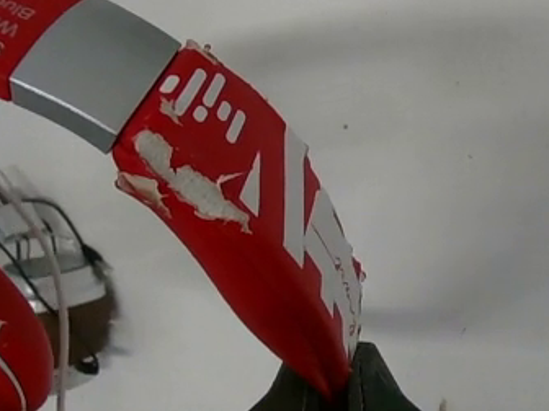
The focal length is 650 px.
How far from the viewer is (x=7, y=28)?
8.9 centimetres

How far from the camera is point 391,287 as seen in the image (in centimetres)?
33.6

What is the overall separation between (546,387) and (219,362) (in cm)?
21.8

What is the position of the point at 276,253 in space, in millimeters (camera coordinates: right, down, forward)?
(0, 7, 96)

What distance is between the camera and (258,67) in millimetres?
360

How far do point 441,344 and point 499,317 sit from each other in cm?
3.6

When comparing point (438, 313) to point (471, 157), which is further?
point (438, 313)

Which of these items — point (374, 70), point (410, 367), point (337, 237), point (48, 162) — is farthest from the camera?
point (48, 162)

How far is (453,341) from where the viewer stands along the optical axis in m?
0.318

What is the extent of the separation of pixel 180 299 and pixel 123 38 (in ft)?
1.185

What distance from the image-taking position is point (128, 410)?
507 mm

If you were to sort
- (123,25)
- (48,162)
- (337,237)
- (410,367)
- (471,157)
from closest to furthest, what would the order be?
(123,25)
(337,237)
(471,157)
(410,367)
(48,162)

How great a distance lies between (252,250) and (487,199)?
225mm

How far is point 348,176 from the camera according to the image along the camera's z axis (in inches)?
13.34

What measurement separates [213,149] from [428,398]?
11.14 inches

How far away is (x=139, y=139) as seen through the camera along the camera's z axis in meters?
0.086

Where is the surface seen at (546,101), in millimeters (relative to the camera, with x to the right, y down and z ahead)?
(117, -45, 269)

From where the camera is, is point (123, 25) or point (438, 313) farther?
point (438, 313)

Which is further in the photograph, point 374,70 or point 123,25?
point 374,70

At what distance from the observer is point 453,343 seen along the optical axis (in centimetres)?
31.9

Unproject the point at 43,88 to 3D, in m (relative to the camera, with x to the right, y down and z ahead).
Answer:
(-0.029, -0.014, 0.085)

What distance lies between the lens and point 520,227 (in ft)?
0.939
